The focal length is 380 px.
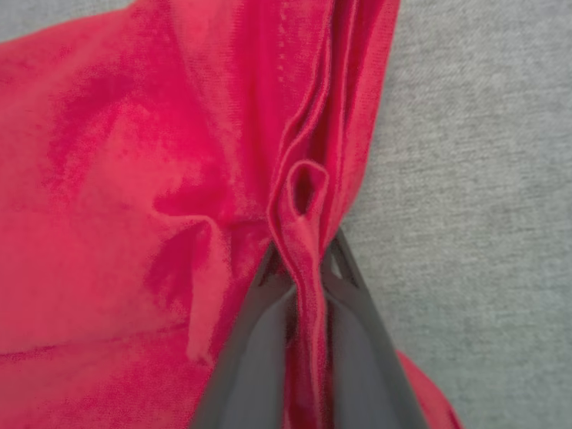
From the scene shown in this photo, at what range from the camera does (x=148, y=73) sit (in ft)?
0.353

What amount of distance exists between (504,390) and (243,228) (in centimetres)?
7.4

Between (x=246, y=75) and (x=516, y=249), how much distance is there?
7.9 cm

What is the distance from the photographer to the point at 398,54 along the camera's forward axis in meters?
0.097

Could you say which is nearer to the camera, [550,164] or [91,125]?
[550,164]

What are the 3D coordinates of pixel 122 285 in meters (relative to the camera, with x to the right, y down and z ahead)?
(-0.045, 0.020, 0.106)

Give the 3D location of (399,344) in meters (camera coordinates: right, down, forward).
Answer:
(0.028, 0.032, 0.094)

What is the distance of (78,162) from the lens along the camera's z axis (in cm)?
11.4

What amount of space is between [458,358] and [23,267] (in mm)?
125

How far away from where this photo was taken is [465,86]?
9.3 cm

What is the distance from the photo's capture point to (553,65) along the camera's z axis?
0.291ft

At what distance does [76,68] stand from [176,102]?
1.31 inches

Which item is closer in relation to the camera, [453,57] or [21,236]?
[453,57]

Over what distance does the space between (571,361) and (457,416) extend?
0.095ft

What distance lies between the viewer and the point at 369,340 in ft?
0.217

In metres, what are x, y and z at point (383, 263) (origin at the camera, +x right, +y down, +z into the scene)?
(0.024, 0.012, 0.095)

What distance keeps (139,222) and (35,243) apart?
3.9cm

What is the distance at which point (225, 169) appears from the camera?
10.2cm

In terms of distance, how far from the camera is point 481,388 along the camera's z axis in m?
0.090

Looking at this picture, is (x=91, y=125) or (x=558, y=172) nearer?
(x=558, y=172)

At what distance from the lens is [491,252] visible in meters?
0.090
